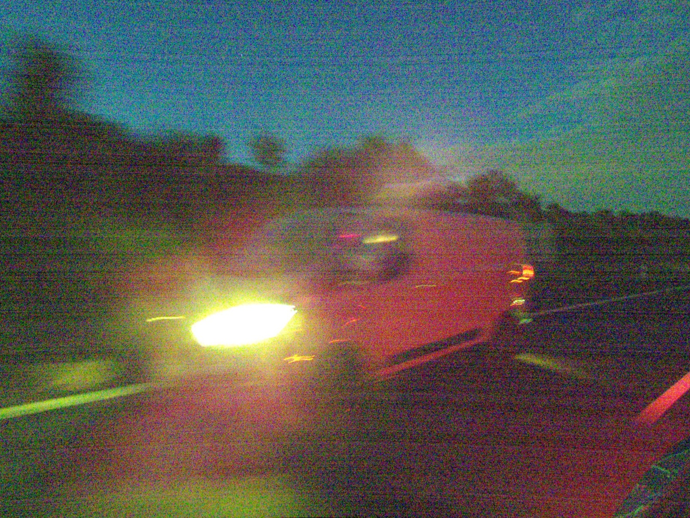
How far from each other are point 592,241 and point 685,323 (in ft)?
116

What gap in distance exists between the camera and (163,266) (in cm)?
1331

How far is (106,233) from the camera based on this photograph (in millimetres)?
13409

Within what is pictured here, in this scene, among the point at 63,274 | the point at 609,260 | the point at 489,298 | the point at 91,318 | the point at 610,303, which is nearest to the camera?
the point at 489,298

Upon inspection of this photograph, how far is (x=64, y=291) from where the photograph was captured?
10.4 m

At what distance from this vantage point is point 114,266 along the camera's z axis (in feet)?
38.6

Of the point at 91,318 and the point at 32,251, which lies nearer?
the point at 91,318

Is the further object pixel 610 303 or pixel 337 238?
pixel 610 303

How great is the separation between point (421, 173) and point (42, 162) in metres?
19.1

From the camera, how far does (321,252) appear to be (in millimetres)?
4546

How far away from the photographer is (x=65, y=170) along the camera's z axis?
550 inches

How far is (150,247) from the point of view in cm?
1416

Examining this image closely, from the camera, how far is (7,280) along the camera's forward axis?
9930 mm

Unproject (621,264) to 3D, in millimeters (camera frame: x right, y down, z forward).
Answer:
(24823, 476, 39982)

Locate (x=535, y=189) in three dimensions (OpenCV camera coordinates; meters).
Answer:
(26.46, -9.30, 61.25)

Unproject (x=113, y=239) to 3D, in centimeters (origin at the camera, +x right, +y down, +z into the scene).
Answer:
(-742, -61, 1330)

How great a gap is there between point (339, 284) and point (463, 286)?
65.3 inches

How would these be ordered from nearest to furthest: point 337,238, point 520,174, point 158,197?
point 337,238 < point 158,197 < point 520,174

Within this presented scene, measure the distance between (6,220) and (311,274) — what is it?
13.5 metres

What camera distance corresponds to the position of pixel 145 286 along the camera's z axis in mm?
11856

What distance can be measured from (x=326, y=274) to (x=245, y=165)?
3093 cm

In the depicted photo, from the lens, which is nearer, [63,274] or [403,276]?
[403,276]

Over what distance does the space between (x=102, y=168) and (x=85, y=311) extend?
7596 millimetres
